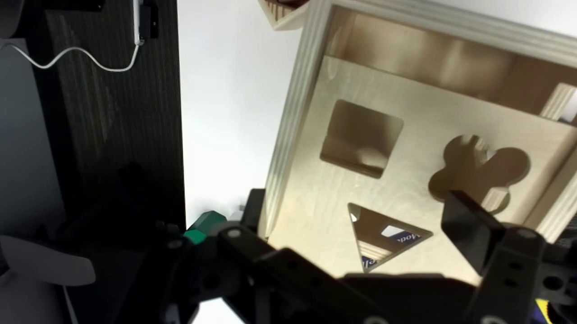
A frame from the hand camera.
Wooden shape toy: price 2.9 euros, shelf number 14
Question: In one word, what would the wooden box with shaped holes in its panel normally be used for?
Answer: Sorting

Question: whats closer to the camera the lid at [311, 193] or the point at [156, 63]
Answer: The lid at [311, 193].

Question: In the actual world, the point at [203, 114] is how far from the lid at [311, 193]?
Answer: 0.210 meters.

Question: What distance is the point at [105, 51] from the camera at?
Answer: 1.270 meters.

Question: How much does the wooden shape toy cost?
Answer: 2.9 euros

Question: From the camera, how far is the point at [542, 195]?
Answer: 0.152 meters.

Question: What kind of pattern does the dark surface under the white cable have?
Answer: A dark wood grain

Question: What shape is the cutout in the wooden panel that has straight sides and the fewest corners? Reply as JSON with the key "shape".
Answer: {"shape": "triangle"}

